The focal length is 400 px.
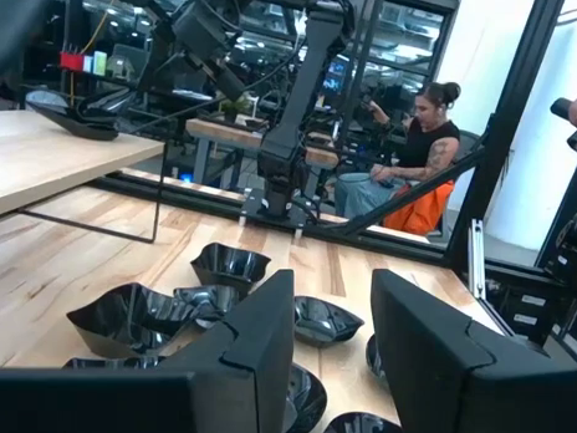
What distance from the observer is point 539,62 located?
650 millimetres

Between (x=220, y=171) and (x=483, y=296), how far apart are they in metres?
2.09

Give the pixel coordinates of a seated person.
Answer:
[427, 142]

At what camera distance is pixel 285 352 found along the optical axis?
8.5 cm

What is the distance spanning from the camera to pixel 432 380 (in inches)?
2.74

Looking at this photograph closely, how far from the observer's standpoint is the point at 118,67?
3.97 m

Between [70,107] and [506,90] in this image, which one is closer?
[70,107]

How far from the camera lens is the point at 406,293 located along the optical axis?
0.288ft

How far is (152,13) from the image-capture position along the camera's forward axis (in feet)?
1.55

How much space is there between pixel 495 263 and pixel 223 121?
5.510 feet

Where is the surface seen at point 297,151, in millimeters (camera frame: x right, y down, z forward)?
(17, -114, 709)

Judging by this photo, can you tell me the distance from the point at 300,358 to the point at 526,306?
58.0 cm

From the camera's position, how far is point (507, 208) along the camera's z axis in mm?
3602

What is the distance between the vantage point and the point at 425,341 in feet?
0.23

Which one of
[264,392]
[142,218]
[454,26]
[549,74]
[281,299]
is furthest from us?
[454,26]

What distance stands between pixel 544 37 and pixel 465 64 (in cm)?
355.1

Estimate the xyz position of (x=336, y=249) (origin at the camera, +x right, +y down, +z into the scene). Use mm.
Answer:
(87, 59, 724)

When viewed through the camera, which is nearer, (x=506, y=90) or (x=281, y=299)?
(x=281, y=299)
